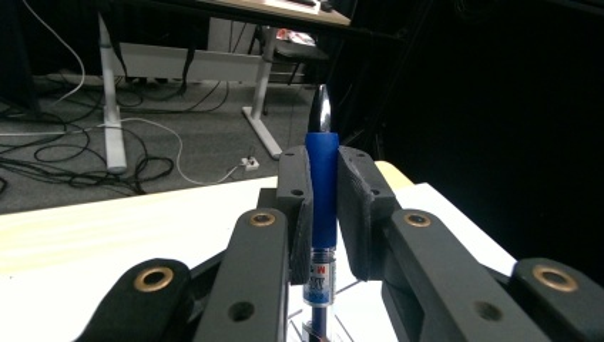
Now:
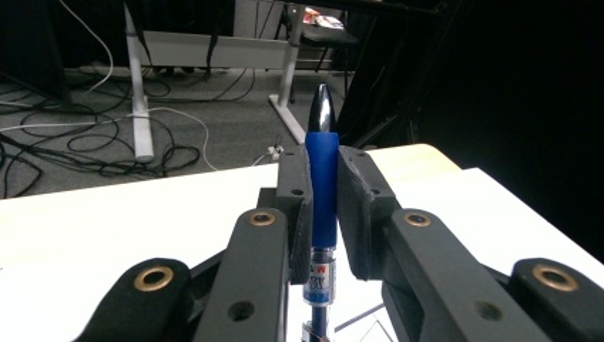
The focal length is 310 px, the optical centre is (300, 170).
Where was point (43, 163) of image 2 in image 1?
[8, 173]
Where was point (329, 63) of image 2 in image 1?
[301, 77]
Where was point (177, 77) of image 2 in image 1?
[150, 87]
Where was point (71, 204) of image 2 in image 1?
[65, 216]
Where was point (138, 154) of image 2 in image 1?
[111, 165]
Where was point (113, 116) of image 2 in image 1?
[83, 125]
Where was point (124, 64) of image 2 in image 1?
[95, 73]
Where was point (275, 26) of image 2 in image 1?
[249, 41]
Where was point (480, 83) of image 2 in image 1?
[437, 102]
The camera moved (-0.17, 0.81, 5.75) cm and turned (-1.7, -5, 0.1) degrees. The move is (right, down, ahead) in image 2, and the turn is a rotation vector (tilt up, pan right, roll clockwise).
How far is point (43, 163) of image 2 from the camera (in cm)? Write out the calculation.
In image 1: (8, 173)
Lens distortion: small
Corrected for the turn = (8, 173) rotated by (1.7, 5, -0.1) degrees = (55, 164)
Disparity in x = 55 - 43 = 12 px
Pixels from centre = 55 - 300 = -245 px
Depth = (focal length * move right - pixels from centre * move ahead) / disparity = (310 * (-0.17) - (-245) * 5.75) / 12 = (-52.7 - (-1408.75)) / 12 = 1356.05 / 12 = 113.0 cm
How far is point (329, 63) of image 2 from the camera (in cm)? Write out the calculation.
In image 1: (301, 77)
Lens distortion: small
Corrected for the turn = (301, 77) rotated by (1.7, 5, -0.1) degrees = (328, 66)
Disparity in y = 66 - 63 = 3 px, too small to triangulate
Depth by eye ~ 226.7 cm
